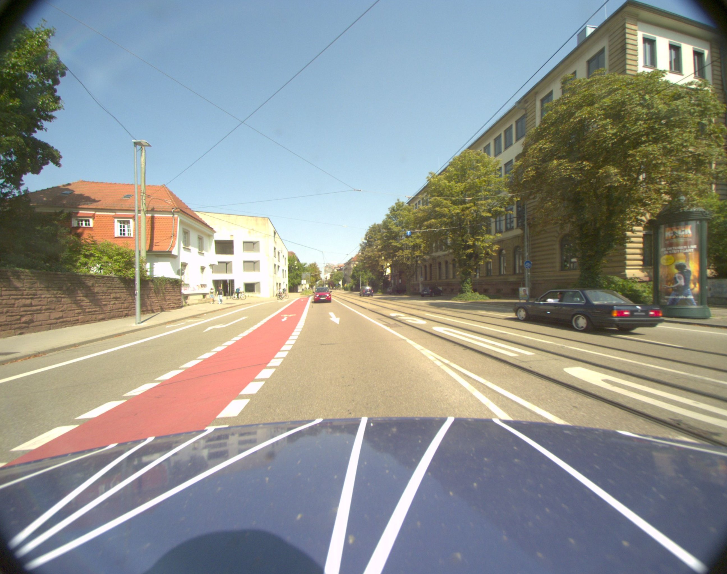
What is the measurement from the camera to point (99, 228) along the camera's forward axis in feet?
64.6

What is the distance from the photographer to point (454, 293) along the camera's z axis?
3788cm

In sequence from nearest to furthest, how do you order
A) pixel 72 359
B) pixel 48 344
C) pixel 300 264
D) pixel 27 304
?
pixel 72 359, pixel 48 344, pixel 27 304, pixel 300 264

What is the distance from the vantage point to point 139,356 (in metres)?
7.12

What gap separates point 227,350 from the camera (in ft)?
24.5

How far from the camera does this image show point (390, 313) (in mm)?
15307

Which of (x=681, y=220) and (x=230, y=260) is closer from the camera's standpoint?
(x=681, y=220)

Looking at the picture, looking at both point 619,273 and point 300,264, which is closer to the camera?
point 619,273

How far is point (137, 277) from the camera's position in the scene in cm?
1468

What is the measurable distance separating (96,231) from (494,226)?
3709cm

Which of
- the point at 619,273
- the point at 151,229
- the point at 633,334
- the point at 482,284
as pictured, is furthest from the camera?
the point at 482,284

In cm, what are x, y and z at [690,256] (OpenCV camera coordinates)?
(1322, -135, 1036)

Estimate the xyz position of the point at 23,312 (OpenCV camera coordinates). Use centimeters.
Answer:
(-1248, 84, 933)

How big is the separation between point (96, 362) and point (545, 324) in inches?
570

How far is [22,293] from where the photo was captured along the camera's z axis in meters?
9.28

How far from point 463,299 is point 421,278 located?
64.5 feet

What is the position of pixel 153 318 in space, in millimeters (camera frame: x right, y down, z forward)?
(-12500, 1682, 15056)

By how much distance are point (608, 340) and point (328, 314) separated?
41.6 feet

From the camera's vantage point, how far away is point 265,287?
142 feet

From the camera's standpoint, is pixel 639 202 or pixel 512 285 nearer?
pixel 639 202

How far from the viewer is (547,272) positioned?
22.5 meters

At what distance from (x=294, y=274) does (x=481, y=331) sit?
233 ft

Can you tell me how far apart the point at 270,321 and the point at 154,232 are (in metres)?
15.3
